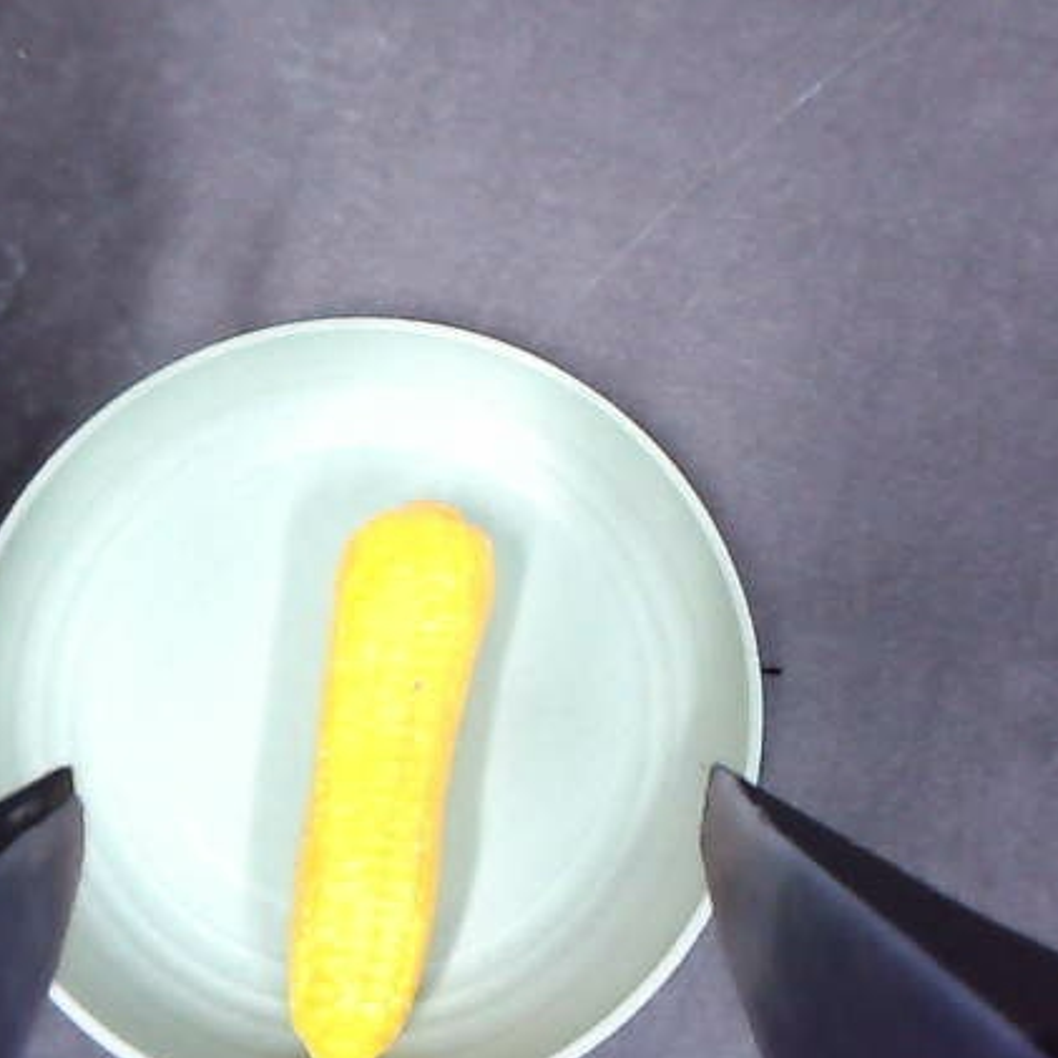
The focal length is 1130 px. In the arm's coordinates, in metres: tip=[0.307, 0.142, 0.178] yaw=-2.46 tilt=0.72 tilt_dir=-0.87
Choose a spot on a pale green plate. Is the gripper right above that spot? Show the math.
Pale green plate: at (124, 581)
Where the gripper would land: (395, 886)
Error right in the image ≈ -0.075 m
Error up in the image ≈ 0.082 m
Image right, in the arm's axes = (cos(yaw), sin(yaw)) = (cos(-2.46), sin(-2.46)) = (-0.777, -0.630)
Image up, in the arm's axes = (-sin(yaw), cos(yaw)) = (0.630, -0.777)
Move = error right × image right + error up × image up = -0.075 × (-0.777, -0.630) + 0.082 × (0.630, -0.777) = (0.110, -0.016) m
Goal = tip + move = (0.307, 0.142) + (0.110, -0.016) = (0.417, 0.126) m
Length of the move = √(0.110² + (-0.016)²) = 0.111 m
Lined up (within 0.02 m)? 0.111 ≥ 0.02, so no
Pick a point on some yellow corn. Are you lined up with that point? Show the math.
Yellow corn: at (390, 770)
Where the gripper would land: (395, 886)
Error right in the image ≈ -0.002 m
Error up in the image ≈ 0.025 m
Image right, in the arm's axes = (cos(yaw), sin(yaw)) = (cos(-2.46), sin(-2.46)) = (-0.777, -0.630)
Image up, in the arm's axes = (-sin(yaw), cos(yaw)) = (0.630, -0.777)
Move = error right × image right + error up × image up = -0.002 × (-0.777, -0.630) + 0.025 × (0.630, -0.777) = (0.017, -0.018) m
Goal = tip + move = (0.307, 0.142) + (0.017, -0.018) = (0.324, 0.124) m
Length of the move = √(0.017² + (-0.018)²) = 0.025 m
Lined up (within 0.02 m)? 0.025 ≥ 0.02, so no
